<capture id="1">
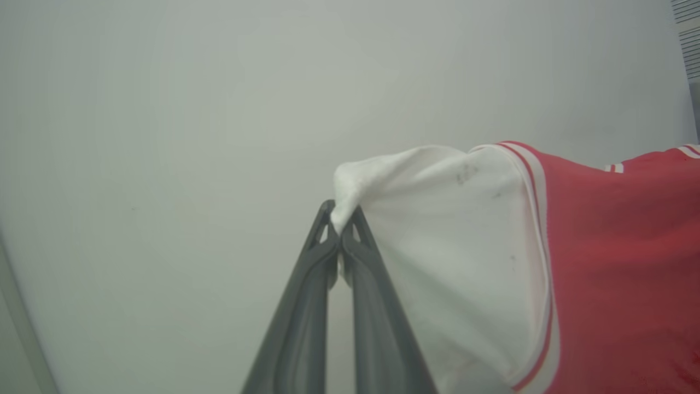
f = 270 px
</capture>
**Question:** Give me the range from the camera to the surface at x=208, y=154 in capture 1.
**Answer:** 48.9 cm

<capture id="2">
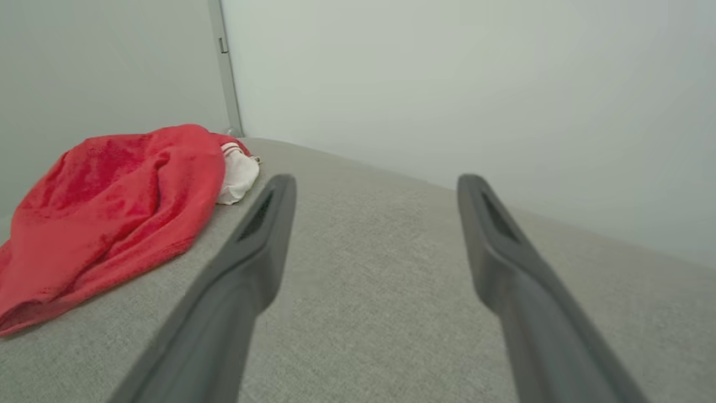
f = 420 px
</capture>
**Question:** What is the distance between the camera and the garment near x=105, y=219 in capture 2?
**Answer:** 40.1 cm

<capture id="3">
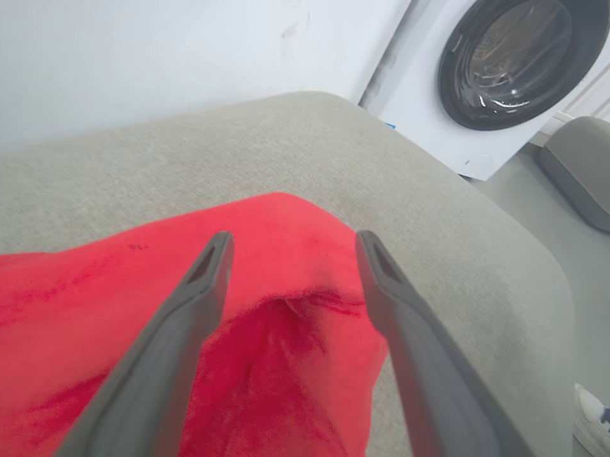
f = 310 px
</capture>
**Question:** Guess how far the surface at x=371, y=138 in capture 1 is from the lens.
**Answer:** 57.2 cm

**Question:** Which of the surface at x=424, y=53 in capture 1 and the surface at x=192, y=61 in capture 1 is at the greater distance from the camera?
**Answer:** The surface at x=424, y=53 in capture 1

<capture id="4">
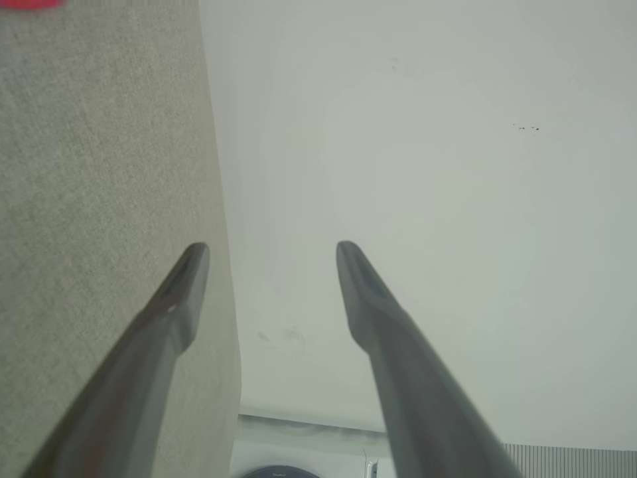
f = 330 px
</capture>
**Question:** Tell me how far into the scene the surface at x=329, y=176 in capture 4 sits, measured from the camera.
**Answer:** 64.2 cm

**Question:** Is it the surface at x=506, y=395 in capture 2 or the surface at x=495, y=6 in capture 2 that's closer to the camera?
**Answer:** The surface at x=506, y=395 in capture 2

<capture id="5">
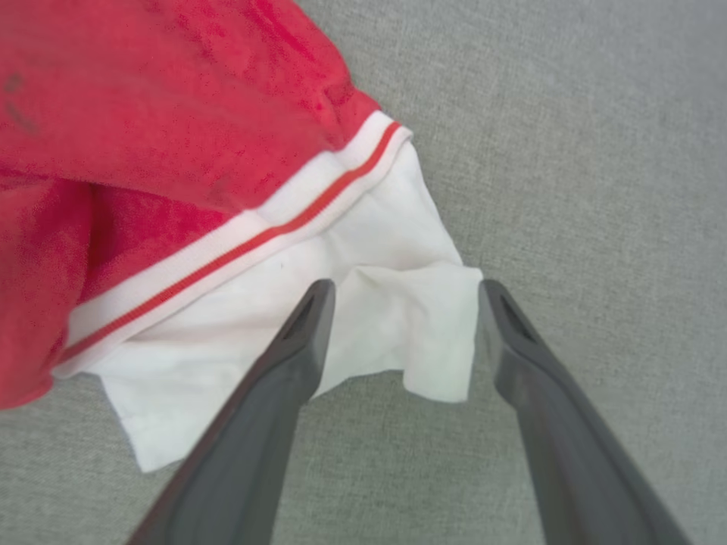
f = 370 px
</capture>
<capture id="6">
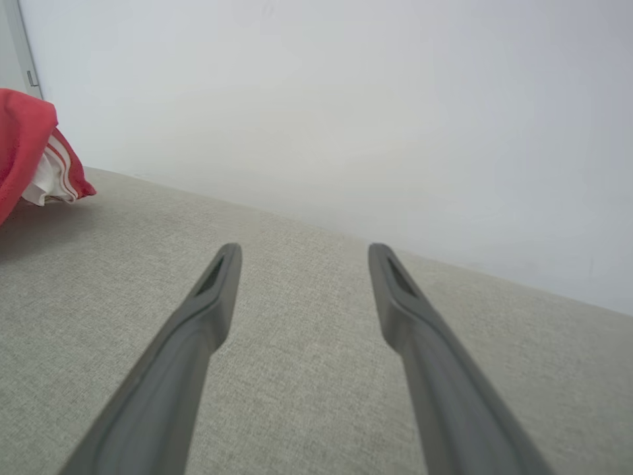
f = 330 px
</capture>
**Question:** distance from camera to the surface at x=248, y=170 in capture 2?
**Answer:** 50.3 cm

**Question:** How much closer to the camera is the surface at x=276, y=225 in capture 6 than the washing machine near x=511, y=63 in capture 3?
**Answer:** 62.0 cm

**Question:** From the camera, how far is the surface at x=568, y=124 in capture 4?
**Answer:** 57.2 cm

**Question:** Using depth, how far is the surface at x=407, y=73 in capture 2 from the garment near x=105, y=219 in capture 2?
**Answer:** 48.1 cm

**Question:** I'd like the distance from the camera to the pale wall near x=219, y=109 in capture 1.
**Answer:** 49.0 cm

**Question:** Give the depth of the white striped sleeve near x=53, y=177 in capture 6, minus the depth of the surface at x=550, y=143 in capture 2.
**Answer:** -28.2 cm

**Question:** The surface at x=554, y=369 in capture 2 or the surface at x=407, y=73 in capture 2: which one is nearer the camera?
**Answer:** The surface at x=554, y=369 in capture 2

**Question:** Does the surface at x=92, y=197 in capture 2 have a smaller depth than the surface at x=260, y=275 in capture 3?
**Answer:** No

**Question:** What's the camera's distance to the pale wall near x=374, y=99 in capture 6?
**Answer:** 48.2 cm

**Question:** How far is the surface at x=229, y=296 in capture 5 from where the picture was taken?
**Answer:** 12.7 cm

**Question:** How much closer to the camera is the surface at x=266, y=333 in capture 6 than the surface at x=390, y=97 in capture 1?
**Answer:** 33.2 cm

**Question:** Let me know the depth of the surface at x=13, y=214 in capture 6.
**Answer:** 32.5 cm

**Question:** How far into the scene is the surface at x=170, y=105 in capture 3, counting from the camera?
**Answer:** 52.8 cm

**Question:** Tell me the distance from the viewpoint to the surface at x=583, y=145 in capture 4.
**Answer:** 59.1 cm

